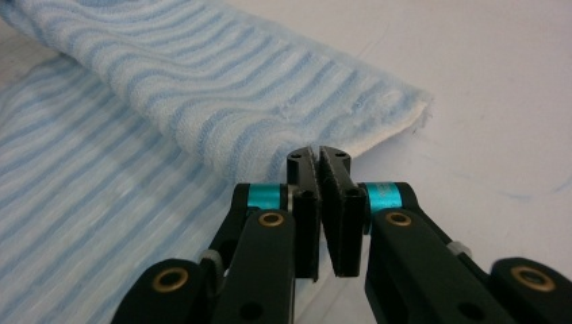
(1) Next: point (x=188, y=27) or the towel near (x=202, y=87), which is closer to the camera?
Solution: The towel near (x=202, y=87)
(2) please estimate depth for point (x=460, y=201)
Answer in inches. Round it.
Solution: Around 6 inches
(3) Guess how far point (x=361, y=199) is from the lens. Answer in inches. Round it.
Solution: Around 3 inches
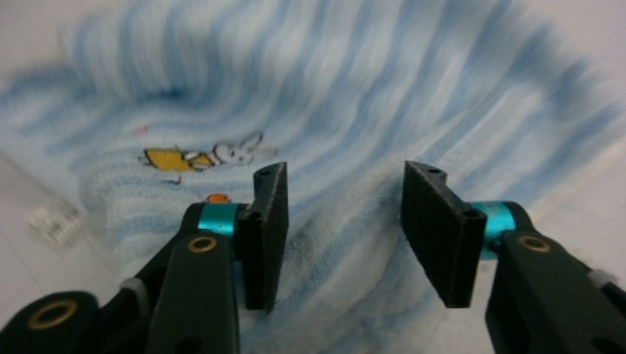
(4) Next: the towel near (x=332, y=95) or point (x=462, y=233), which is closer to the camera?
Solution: Point (x=462, y=233)
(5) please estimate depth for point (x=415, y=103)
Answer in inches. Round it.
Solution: Around 5 inches
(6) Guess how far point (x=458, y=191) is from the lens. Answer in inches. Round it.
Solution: Around 4 inches
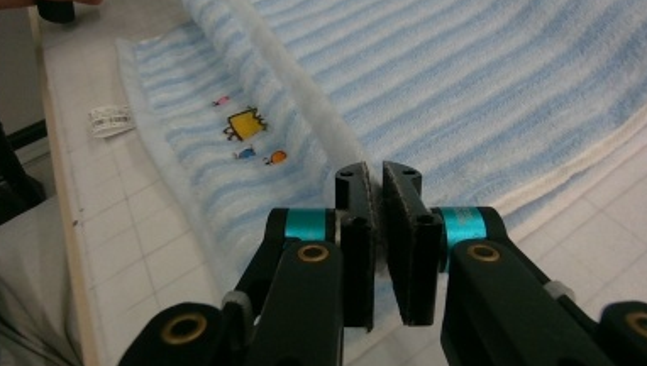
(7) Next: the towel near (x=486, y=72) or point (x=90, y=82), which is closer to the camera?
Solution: The towel near (x=486, y=72)
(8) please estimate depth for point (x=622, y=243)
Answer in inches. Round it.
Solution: Around 5 inches
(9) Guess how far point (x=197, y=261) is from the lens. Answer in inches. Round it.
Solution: Around 6 inches
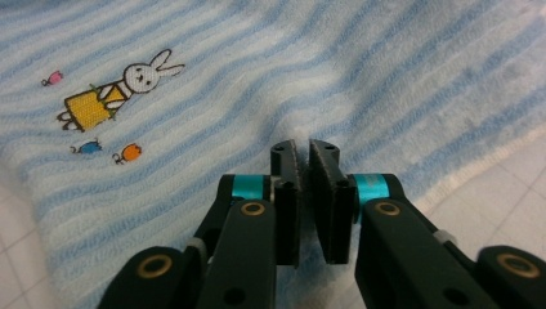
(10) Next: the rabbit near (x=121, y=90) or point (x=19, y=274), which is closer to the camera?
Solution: Point (x=19, y=274)
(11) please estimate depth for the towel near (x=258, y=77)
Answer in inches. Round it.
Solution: Around 5 inches
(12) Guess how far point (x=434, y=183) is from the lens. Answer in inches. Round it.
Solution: Around 4 inches
